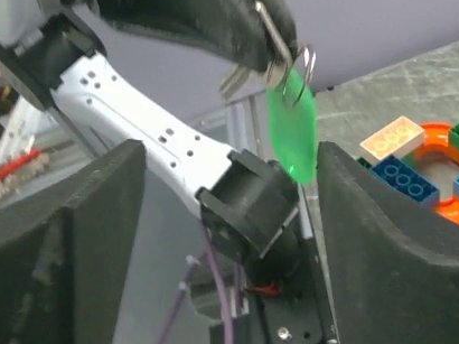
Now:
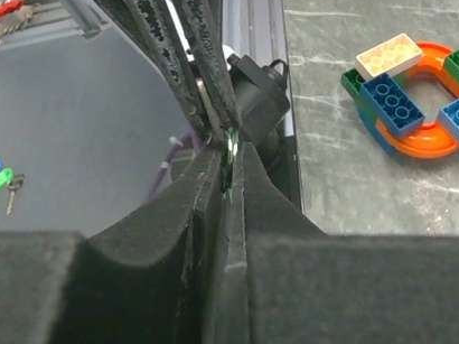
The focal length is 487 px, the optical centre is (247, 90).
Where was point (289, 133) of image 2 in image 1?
[307, 235]
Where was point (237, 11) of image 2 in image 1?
[243, 126]
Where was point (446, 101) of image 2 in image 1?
out of view
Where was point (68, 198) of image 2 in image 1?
hidden
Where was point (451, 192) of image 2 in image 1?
out of view
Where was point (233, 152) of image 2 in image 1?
moved
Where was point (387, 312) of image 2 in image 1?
on the gripper
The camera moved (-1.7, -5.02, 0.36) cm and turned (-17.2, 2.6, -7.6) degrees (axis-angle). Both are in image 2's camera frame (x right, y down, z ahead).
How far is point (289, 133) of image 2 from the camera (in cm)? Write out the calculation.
Match in image 1: (307, 235)
Lens distortion: small
With the camera's turn undone = (307, 235) rotated by (17.2, -2.6, 7.6) degrees = (273, 90)
Disparity in y = 90 - 133 = -43 px
Pixels from centre = 90 - 90 = 0 px
Depth = (focal length × move down - pixels from centre × move ahead) / disparity = (487 × (-5.02) - 0 × 0.36) / (-43) = (-2444.74 - 0) / (-43) = -2444.74 / (-43) = 56.9 cm
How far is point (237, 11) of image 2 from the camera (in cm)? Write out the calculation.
Match in image 1: (243, 126)
Lens distortion: small
With the camera's turn undone = (243, 126) rotated by (17.2, -2.6, 7.6) degrees = (225, -24)
Disparity in y = -24 - 11 = -35 px
Pixels from centre = -24 - 90 = -114 px
Depth = (focal length × move down - pixels from centre × move ahead) / disparity = (487 × (-5.02) - (-114) × 0.36) / (-35) = (-2444.74 - (-41.04)) / (-35) = -2403.7 / (-35) = 68.7 cm
